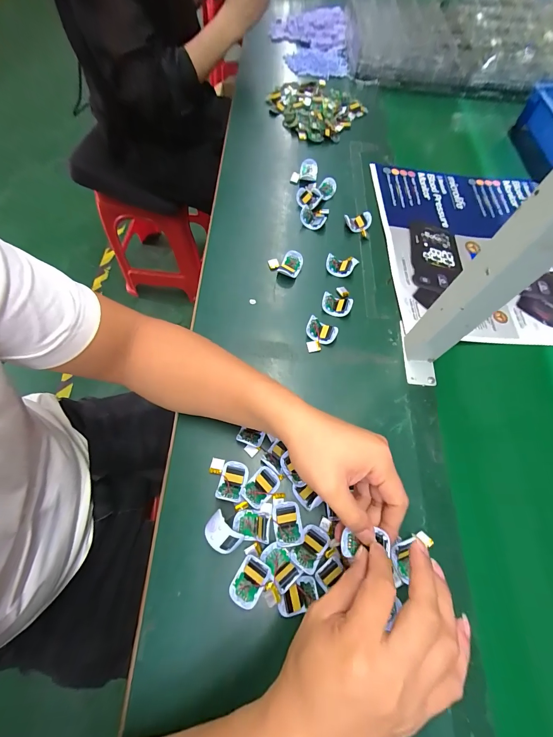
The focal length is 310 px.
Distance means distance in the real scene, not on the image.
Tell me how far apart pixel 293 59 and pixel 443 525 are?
99.4cm

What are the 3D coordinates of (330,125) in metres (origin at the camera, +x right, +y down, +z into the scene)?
(0.111, -0.498, 0.636)

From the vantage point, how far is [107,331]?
0.327 m

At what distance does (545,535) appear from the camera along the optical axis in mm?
577

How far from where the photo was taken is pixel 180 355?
1.104 feet

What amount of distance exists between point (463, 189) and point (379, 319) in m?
0.366

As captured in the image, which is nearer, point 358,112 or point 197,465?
point 197,465

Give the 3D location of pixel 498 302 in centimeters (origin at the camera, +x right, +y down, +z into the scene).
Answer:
(21.2, -6.3, 29.7)

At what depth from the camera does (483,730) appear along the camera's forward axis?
28.1 centimetres

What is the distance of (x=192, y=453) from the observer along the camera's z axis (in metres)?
0.383

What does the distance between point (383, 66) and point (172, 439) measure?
0.892m

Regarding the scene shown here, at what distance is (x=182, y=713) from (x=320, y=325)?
0.424m

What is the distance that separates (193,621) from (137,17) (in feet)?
3.004

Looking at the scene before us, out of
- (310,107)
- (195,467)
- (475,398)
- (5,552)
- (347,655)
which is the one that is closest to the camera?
(347,655)

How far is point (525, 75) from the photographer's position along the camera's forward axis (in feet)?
2.291

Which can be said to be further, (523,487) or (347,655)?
(523,487)

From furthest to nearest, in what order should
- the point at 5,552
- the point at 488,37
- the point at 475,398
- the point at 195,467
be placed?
the point at 488,37
the point at 475,398
the point at 195,467
the point at 5,552

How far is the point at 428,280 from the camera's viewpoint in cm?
48.9

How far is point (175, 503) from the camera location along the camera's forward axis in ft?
1.188

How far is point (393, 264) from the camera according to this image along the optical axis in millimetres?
495

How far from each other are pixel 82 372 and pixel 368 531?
333 mm

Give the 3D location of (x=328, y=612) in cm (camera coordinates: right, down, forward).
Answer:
(4.0, 18.8, 23.9)
